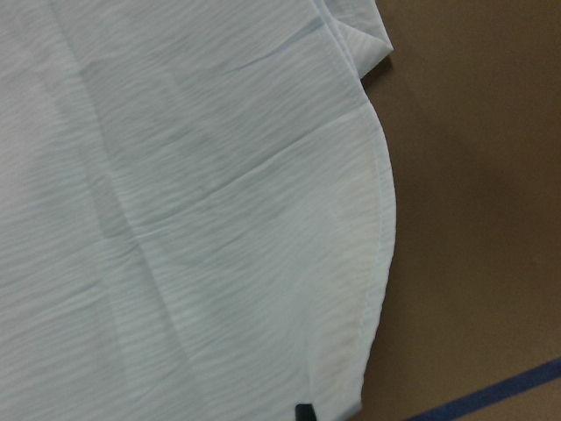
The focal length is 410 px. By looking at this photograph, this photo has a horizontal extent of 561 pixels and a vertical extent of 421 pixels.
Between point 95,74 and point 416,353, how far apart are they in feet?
0.873

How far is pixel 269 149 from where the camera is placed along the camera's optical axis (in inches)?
9.80

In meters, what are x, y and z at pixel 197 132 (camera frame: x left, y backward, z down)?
(0.053, -0.256, -0.049)

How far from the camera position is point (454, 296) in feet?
0.758

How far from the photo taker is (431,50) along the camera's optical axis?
235mm

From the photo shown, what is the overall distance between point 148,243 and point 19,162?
0.109 m

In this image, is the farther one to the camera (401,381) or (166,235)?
(166,235)

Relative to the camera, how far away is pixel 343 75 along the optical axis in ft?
0.792

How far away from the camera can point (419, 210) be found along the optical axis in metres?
0.234

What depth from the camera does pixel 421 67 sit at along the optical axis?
0.773 ft

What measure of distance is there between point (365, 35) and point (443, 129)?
0.071 metres

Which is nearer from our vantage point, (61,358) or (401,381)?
(401,381)

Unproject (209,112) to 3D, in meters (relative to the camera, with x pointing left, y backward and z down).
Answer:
(0.046, -0.255, -0.061)

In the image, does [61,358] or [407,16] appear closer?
[407,16]

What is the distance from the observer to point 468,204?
230 mm

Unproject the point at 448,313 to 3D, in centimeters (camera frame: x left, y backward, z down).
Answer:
(-9.5, -23.1, 6.0)

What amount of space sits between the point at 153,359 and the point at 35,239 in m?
0.116

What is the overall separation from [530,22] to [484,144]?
0.073m

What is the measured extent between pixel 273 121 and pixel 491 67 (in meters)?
0.128

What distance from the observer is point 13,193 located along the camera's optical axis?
0.277m

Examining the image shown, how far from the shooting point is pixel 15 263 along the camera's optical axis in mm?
276
